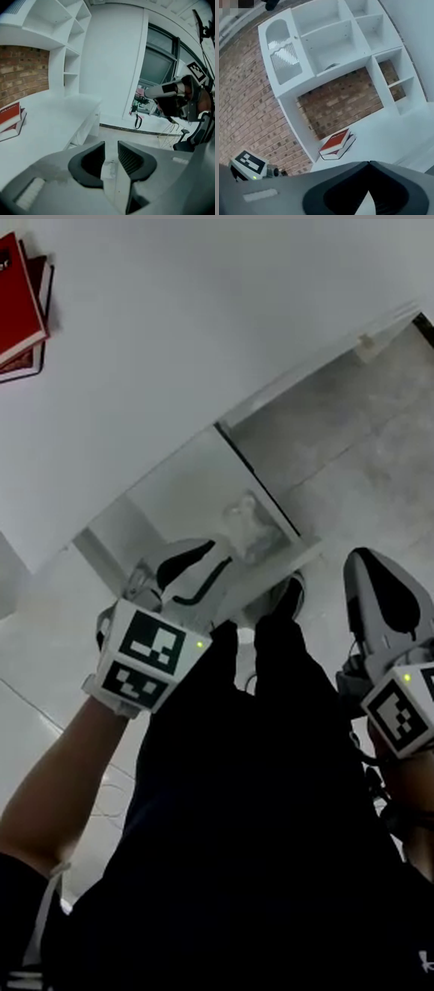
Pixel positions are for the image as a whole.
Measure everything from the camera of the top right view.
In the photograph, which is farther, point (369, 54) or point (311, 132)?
point (311, 132)

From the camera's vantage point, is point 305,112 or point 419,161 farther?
point 305,112

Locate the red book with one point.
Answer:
(335, 140)

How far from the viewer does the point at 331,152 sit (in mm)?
607

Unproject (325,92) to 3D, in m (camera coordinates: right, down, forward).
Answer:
(-0.012, -0.133, 0.973)

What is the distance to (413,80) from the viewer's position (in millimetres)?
594

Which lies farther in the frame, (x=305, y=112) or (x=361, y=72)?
(x=305, y=112)

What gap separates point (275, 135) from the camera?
1.08 meters

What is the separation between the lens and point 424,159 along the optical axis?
270 millimetres

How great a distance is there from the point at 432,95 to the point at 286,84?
1.34 m

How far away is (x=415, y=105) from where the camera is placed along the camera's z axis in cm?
63.7

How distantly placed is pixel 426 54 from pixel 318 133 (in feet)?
4.21

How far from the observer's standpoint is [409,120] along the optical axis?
1.613 feet

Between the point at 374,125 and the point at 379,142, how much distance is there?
0.900ft

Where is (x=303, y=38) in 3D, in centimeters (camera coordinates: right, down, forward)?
(-19.3, -47.9, 69.8)

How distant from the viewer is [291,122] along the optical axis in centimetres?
73.2

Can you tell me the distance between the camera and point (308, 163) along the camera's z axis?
1041mm

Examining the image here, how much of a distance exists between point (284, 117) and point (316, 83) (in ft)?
1.63
